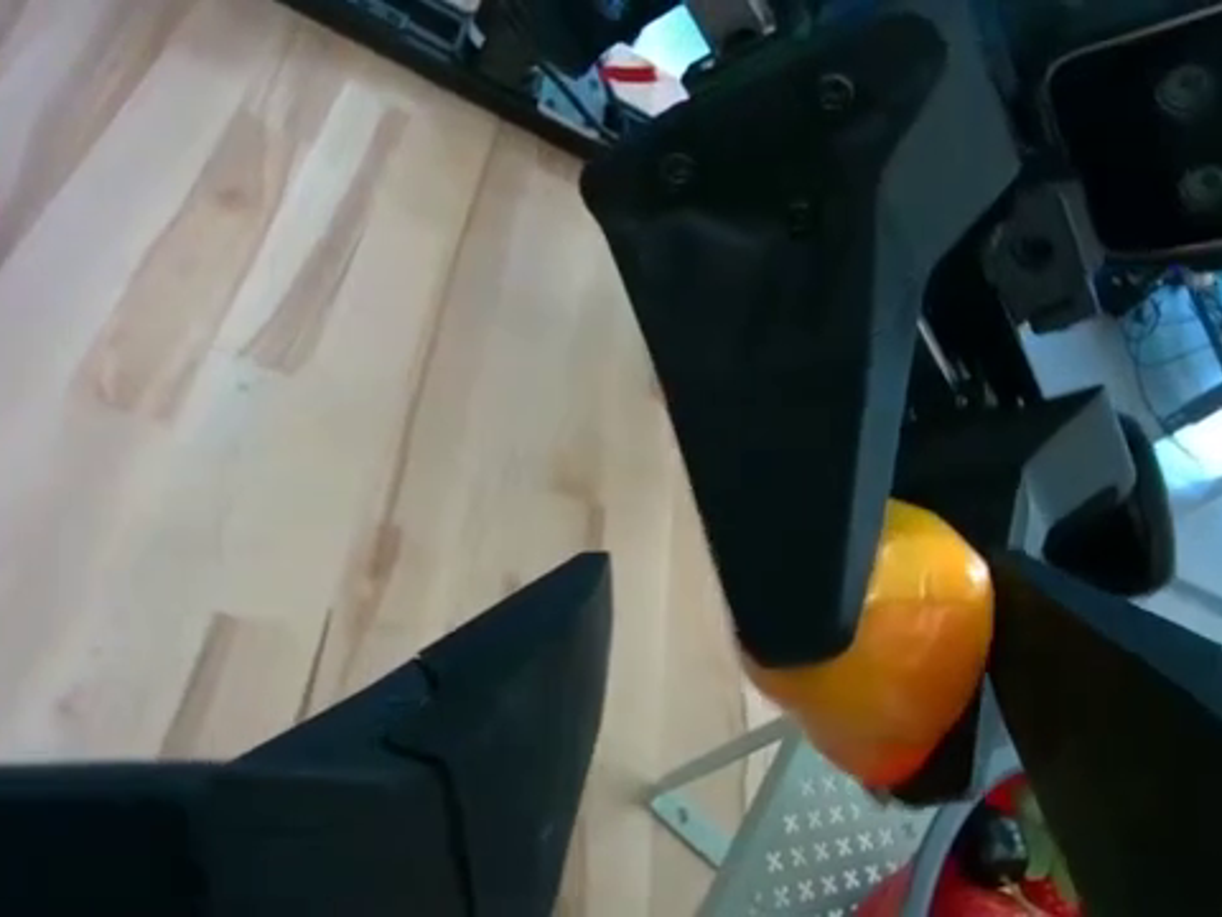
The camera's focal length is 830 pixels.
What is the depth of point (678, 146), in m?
0.113
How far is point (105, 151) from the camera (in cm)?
42.3
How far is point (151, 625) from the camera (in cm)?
33.5
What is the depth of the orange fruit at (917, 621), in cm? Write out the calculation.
Real span ~ 2.9 cm
Edges: (812, 740), (978, 553)
Span in the image = sqrt((978 - 812)**2 + (740 - 553)**2) = 250 px
Distance = focal length * real span / span in the image = 830 * 2.9 / 250 = 9.6 cm
